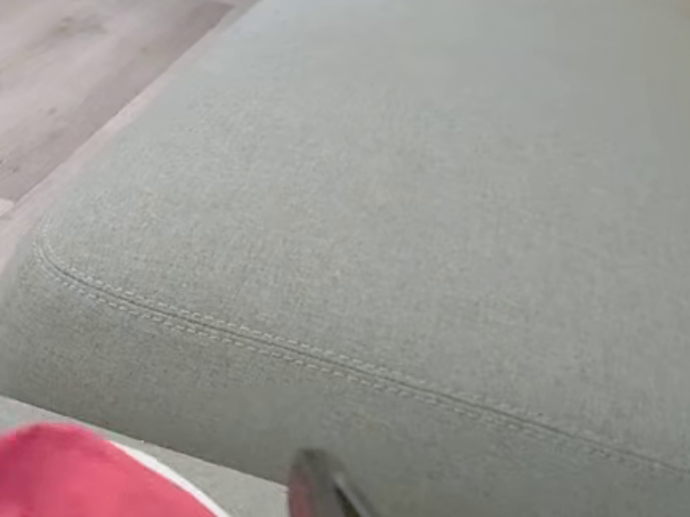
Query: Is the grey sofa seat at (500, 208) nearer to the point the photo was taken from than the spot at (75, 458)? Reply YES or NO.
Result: NO
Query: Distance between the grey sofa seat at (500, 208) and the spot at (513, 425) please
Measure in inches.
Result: Approximately 6.1 inches.
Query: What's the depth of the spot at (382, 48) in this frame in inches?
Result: Its depth is about 28.5 inches.
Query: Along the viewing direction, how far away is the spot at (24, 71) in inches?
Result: 59.6 inches or so.
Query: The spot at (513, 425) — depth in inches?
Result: 15.8 inches or so.
